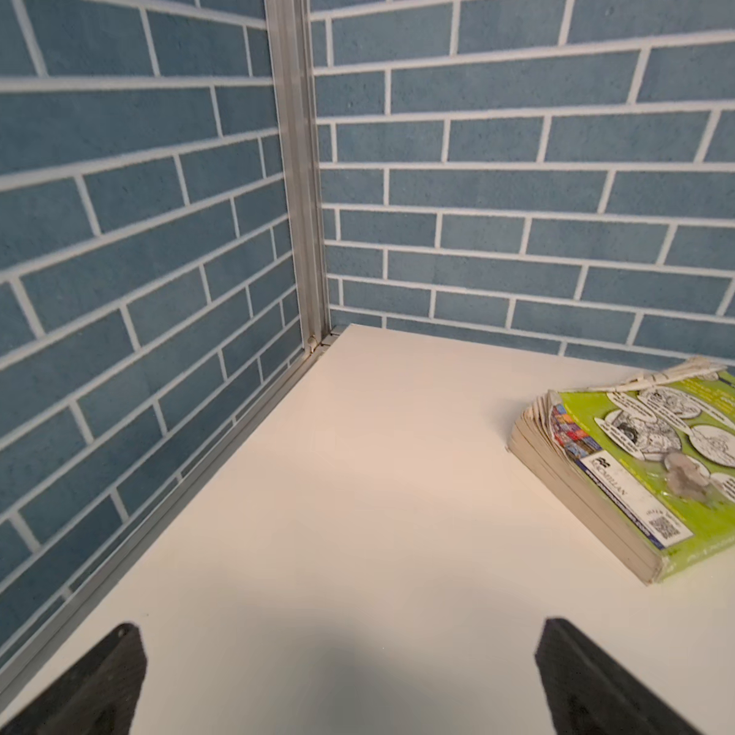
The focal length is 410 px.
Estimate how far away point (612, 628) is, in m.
0.222
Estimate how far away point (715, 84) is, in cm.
31.6
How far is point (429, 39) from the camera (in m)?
0.375
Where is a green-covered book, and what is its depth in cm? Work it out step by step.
Location: (679, 460)
Edge pixels: (653, 373), (734, 542)
Size in pixels = sqrt((734 - 653)**2 + (542 - 373)**2) = 187 px
True size ~ 13.3 cm
Distance from the camera = focal length * true size / size in pixels = 410 * 13.3 / 187 = 29.2 cm
